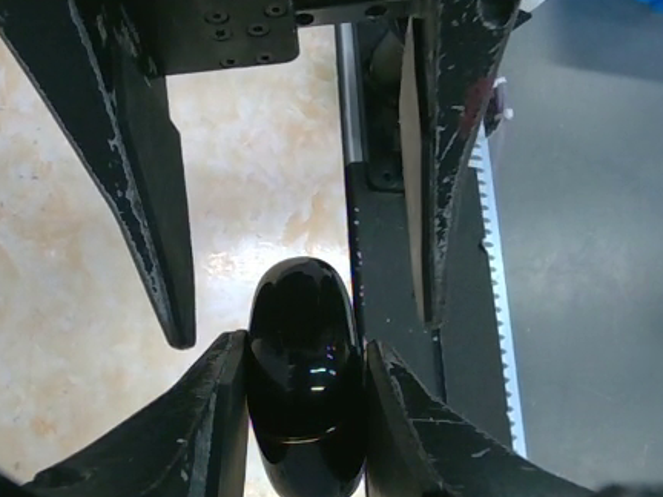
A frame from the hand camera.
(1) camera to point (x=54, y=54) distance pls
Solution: About 12.5 centimeters
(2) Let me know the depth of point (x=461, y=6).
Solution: About 12.5 centimeters
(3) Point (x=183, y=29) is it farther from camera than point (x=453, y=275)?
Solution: No
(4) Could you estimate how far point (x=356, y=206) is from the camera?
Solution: About 50.9 centimeters
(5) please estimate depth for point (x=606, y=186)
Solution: About 61.4 centimeters
